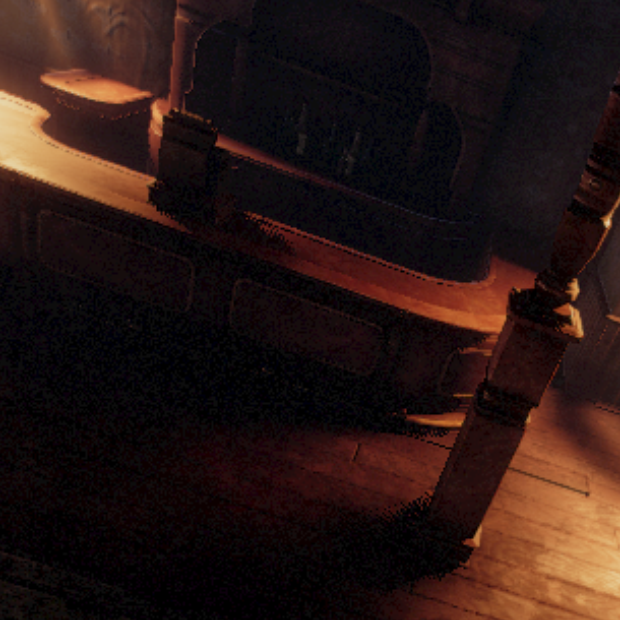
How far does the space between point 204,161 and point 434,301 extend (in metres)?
1.76

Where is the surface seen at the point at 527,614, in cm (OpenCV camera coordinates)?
(125, 177, 339)

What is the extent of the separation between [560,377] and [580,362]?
0.41 m

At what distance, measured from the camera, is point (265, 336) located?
487cm

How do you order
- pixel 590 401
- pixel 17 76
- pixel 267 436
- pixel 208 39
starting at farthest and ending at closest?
pixel 17 76 > pixel 208 39 > pixel 590 401 > pixel 267 436

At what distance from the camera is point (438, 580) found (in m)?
3.53

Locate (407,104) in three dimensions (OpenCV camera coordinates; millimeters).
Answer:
(970, -1866, 6512)

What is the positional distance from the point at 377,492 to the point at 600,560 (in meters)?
1.60

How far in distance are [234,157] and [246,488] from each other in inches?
143

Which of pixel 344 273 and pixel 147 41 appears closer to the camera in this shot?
pixel 344 273

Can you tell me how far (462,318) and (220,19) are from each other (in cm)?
376

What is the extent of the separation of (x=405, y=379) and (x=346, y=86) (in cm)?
304

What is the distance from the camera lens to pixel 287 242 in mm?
4927

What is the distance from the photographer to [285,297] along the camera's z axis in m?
4.71

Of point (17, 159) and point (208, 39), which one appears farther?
point (208, 39)

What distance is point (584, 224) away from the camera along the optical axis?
284 centimetres

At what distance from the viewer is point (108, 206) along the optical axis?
4719 millimetres

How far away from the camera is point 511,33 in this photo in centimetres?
591

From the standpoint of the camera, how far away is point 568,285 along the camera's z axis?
2.98 metres

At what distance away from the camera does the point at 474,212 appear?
6952 mm

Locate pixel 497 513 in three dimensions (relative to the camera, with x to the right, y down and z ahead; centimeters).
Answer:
(128, 139, 417)

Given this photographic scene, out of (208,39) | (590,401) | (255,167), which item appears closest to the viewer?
(590,401)

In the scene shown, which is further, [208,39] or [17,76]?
[17,76]
